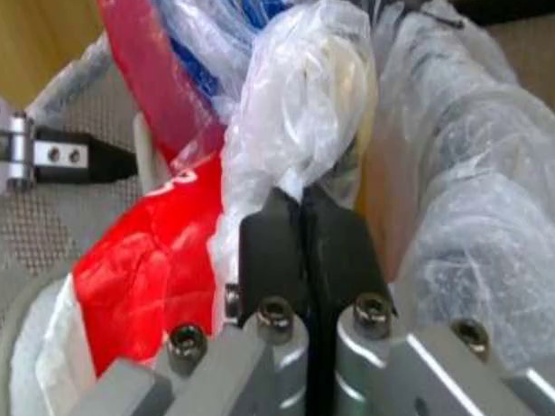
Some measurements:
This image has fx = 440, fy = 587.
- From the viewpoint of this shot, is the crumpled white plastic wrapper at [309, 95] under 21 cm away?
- yes
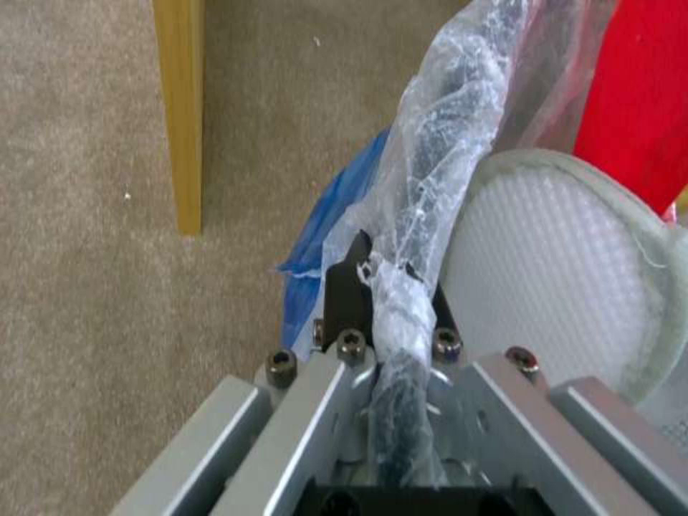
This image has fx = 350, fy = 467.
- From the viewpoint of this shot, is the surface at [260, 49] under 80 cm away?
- yes
